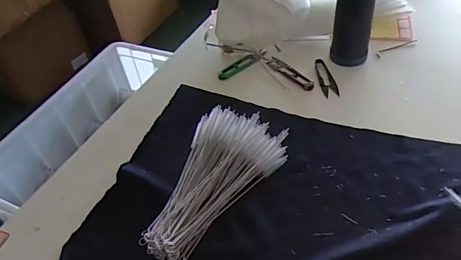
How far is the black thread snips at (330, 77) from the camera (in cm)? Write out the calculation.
Edge pixels: (321, 59), (337, 96)
Physical size: about 7.3 cm
Apparent size = sqrt((337 - 321)^2 + (96 - 59)^2) = 40 px
Focal length: about 390 px
Distance from the camera = focal length * physical size / apparent size = 390 * 7.3 / 40 = 71.2 cm
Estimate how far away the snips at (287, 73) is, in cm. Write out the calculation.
Edge pixels: (263, 58), (312, 88)
Physical size: about 10.7 cm
Apparent size = sqrt((312 - 263)^2 + (88 - 58)^2) = 57 px
Distance from the camera = focal length * physical size / apparent size = 390 * 10.7 / 57 = 73.2 cm
